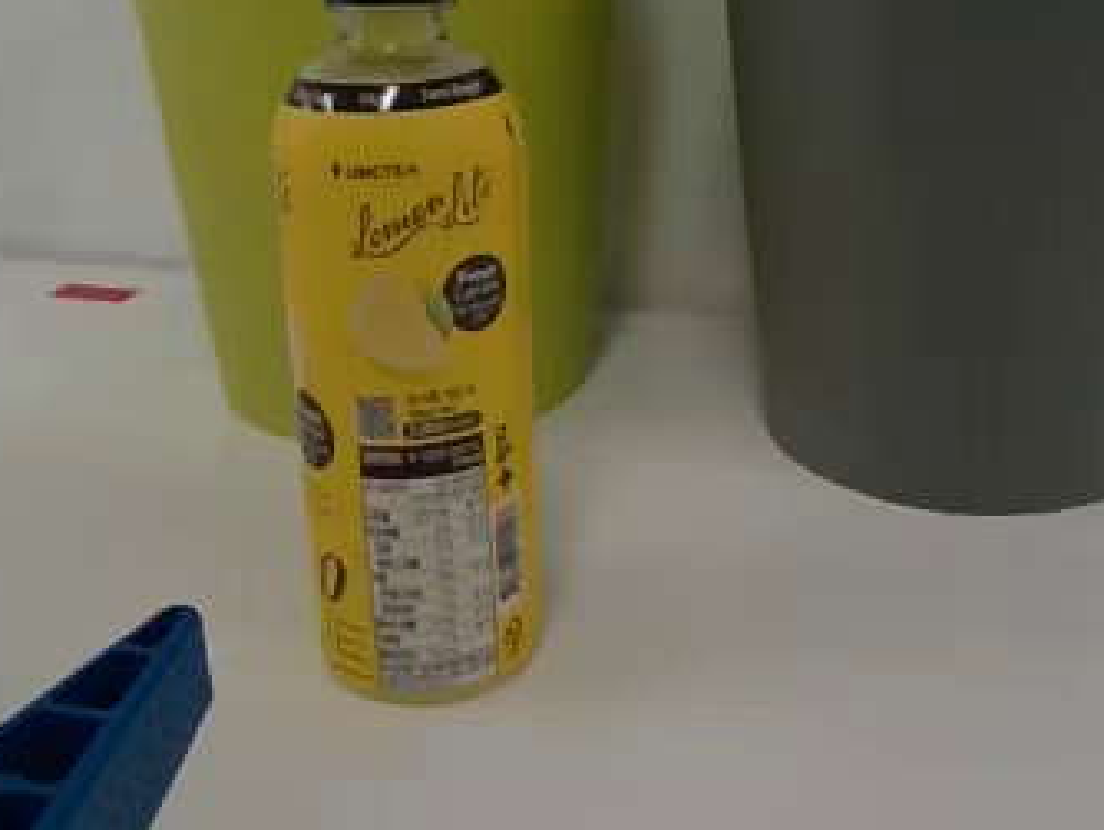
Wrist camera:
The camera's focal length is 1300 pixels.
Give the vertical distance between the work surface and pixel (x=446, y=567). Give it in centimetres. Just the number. 4.4
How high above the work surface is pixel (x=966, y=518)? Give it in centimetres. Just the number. 0.0
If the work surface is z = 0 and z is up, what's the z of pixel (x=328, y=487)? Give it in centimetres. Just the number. 6.6
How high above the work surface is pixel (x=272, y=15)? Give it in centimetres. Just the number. 16.9
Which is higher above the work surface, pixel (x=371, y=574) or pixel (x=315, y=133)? pixel (x=315, y=133)
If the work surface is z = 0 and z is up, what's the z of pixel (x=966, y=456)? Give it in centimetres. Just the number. 2.3
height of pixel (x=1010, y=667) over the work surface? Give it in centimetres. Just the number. 0.0
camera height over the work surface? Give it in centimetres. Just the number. 22.9
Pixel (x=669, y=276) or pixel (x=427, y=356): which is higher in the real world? pixel (x=427, y=356)
